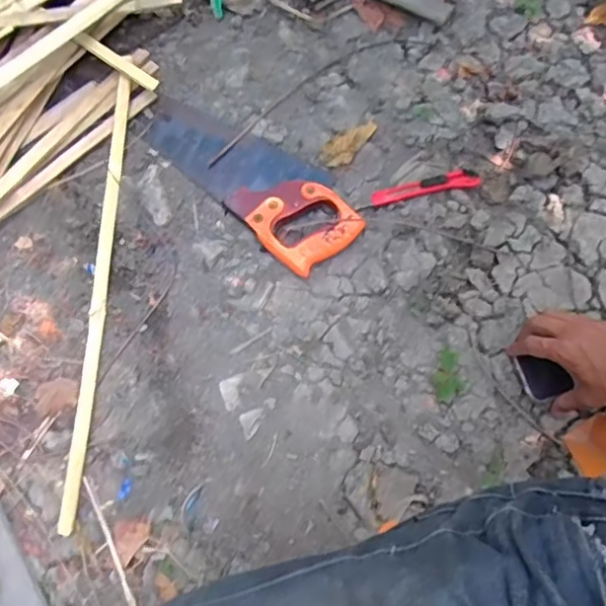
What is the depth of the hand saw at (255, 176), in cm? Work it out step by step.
Edges: (160, 97), (335, 255)
True size ≈ 31.1 cm
Apparent size = sqrt((335 - 160)^2 + (255 - 97)^2) = 236 px
Focal length ≈ 590 px
Depth = focal length * true size / apparent size = 590 * 31.1 / 236 = 77.8 cm
